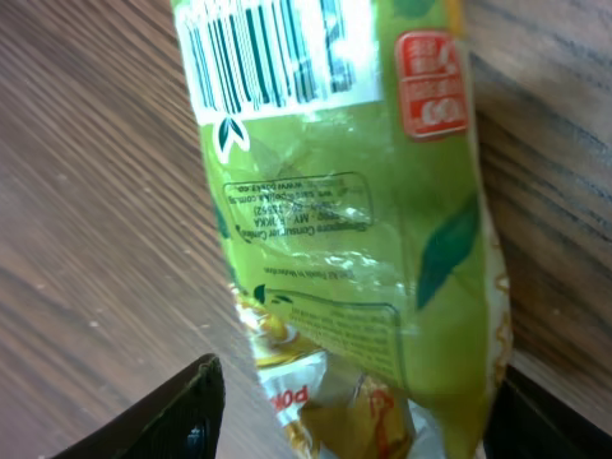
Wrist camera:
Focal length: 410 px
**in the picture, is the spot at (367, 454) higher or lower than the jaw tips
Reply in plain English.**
The spot at (367, 454) is lower in the picture.

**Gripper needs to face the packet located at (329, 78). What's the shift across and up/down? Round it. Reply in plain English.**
0 cm to the left and 7 cm up should do it.

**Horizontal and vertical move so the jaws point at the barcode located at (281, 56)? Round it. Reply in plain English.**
Correction is 1 cm to the left and 7 cm up.

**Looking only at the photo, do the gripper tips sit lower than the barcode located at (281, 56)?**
Yes.

